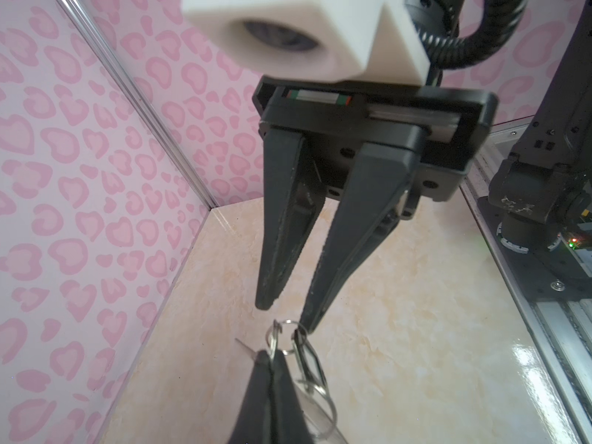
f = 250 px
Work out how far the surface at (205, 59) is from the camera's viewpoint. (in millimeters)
About 604 mm
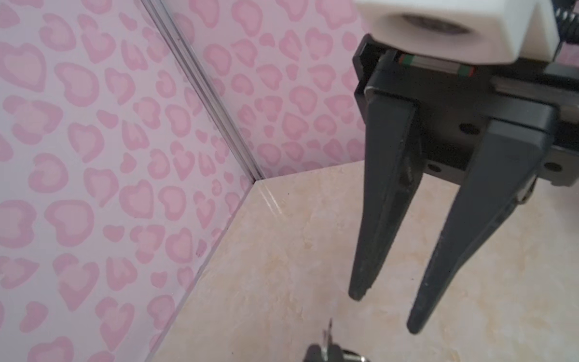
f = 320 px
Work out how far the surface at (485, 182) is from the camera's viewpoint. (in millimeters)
About 107 mm
